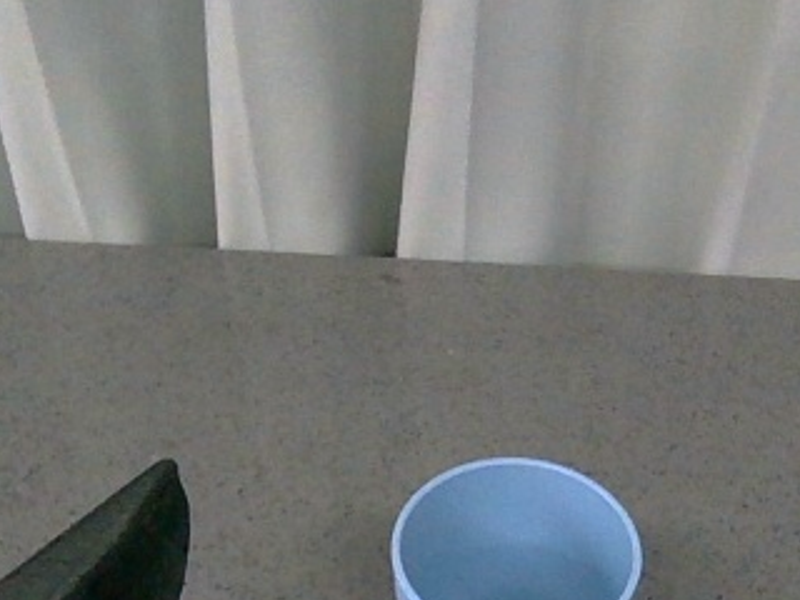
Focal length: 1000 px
[request] How much reach is still needed along the approach axis to get level with the cup?
[reply] 7.5 inches
[request] In the wrist camera image, does the gripper need to move up or down to point straight at the cup?
[reply] down
